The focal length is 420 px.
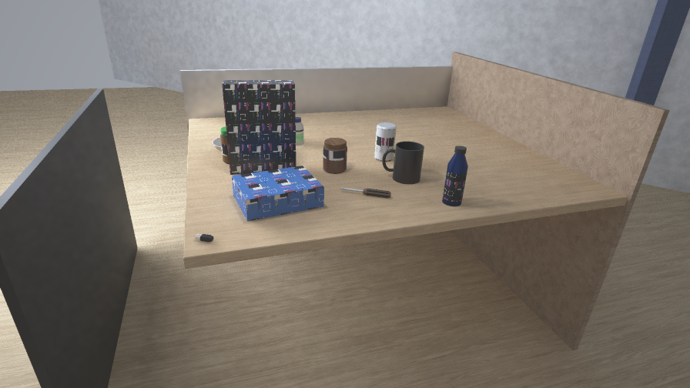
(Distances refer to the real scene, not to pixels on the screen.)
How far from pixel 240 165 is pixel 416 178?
53.9cm

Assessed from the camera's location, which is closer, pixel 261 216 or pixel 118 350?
pixel 261 216

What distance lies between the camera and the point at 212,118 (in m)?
1.81

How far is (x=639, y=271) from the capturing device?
1.99 meters

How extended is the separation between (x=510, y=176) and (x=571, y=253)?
397 millimetres

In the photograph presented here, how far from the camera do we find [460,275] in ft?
6.25

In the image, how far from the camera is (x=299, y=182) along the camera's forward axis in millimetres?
1115

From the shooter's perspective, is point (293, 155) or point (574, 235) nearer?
point (293, 155)

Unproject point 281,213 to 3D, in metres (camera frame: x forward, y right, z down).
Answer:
(1.077, -0.163, 0.050)

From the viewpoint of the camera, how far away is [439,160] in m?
1.47

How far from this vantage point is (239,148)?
4.134ft

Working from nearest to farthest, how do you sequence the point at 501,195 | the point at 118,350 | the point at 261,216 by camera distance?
the point at 261,216
the point at 501,195
the point at 118,350

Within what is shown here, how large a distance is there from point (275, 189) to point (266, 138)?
25.3 cm

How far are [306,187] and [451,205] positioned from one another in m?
0.40

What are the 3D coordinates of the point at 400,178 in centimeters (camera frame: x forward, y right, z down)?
(127.9, 16.8, -4.6)

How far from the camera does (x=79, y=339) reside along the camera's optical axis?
111.9 cm

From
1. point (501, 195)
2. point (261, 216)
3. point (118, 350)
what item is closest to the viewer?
point (261, 216)

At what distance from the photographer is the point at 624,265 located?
6.630 ft

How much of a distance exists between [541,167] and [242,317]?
122.6cm

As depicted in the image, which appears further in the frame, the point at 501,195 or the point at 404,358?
the point at 404,358

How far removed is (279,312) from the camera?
164.2 cm

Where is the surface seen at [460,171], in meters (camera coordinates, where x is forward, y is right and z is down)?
(1.111, 0.307, -0.060)

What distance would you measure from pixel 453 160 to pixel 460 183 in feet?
0.22
